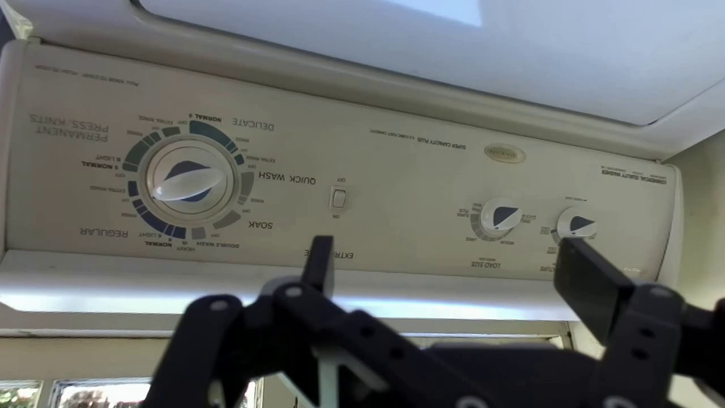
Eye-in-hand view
**What's the grasp width for the large dial (cm)? A rough figure will do.**
9

**Could you estimate how far the large dial is from the camera (cm)? A rough figure will do.**
30

**How far is the small white rocker switch located at (339,199) to the large dial located at (190,181) (cm)? A rough figure will do.**
12

